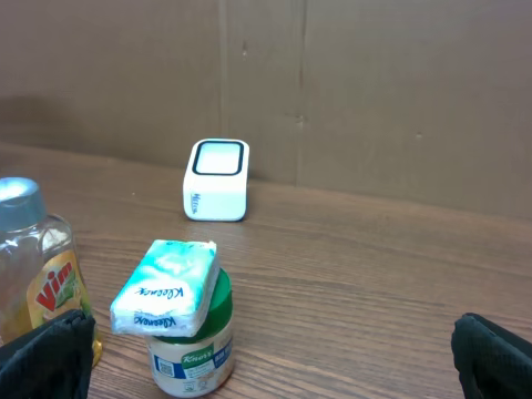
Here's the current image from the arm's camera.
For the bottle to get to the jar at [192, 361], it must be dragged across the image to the right.
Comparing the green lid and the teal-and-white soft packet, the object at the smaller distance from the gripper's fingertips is the teal-and-white soft packet.
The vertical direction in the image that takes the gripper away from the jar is up.
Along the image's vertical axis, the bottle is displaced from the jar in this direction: up.
